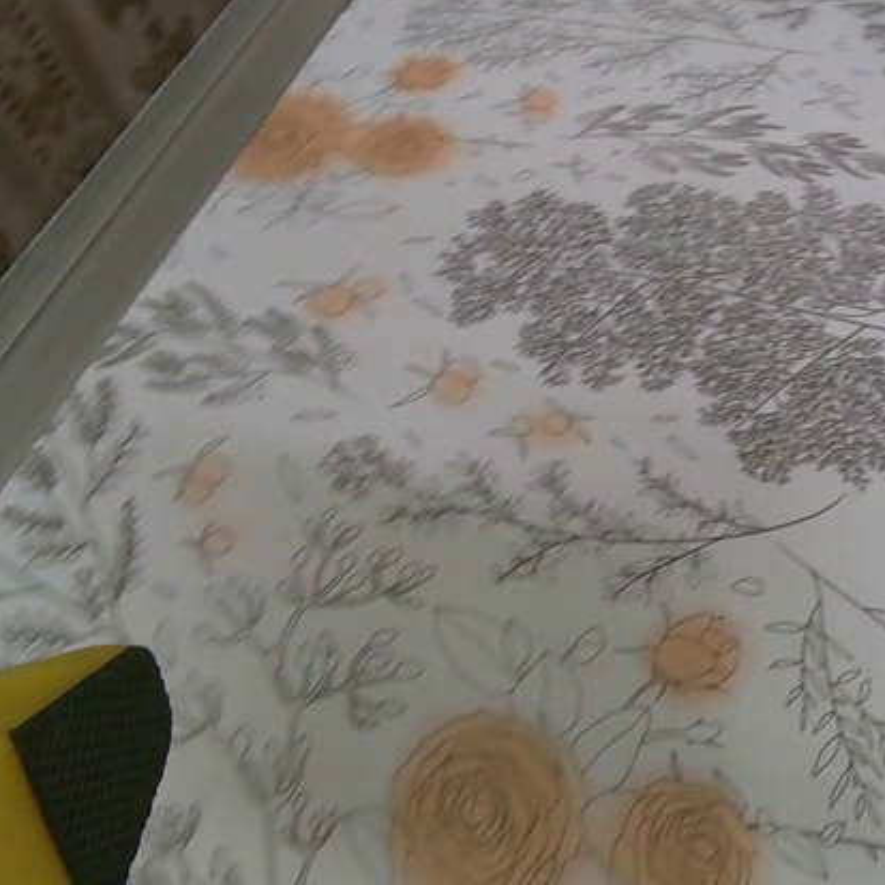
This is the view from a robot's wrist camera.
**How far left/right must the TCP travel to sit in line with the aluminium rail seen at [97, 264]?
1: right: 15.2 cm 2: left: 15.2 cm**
2: left: 15.2 cm

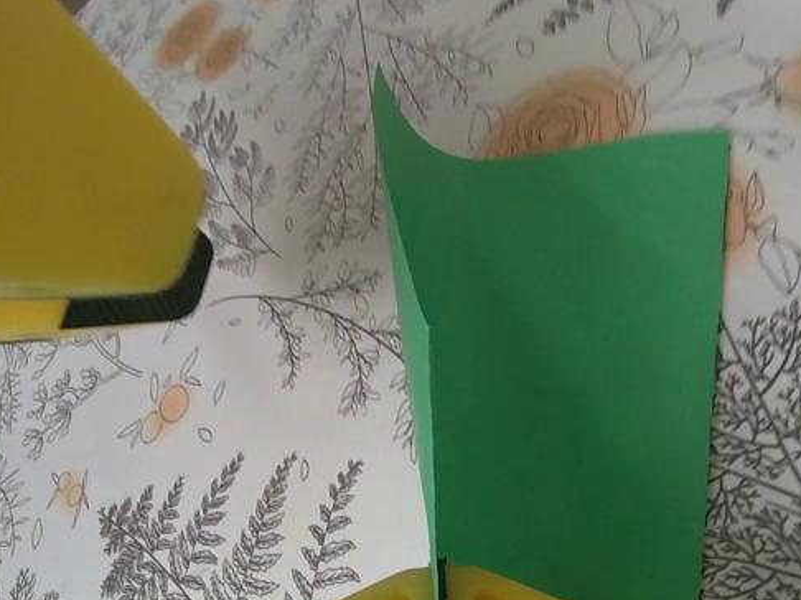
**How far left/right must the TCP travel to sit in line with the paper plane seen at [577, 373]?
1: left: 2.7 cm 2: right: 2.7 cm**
2: right: 2.7 cm

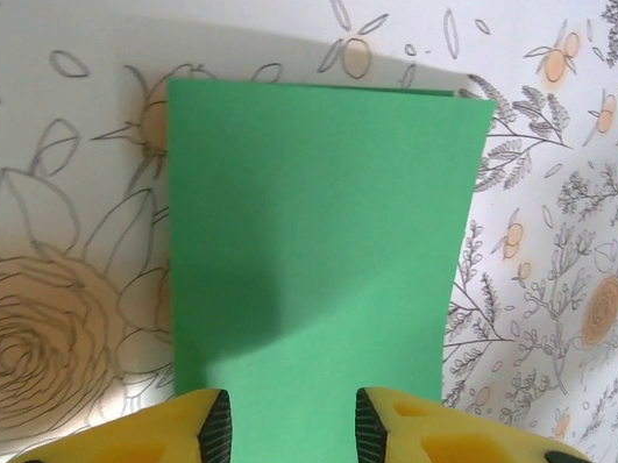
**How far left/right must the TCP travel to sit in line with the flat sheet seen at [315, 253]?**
right: 0.5 cm

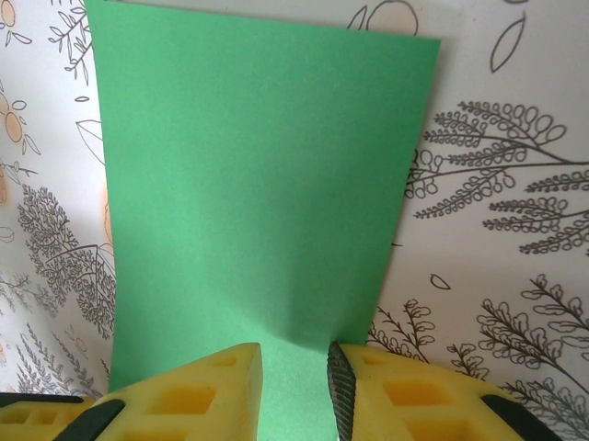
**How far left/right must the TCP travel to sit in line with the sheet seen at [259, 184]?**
left: 1.0 cm

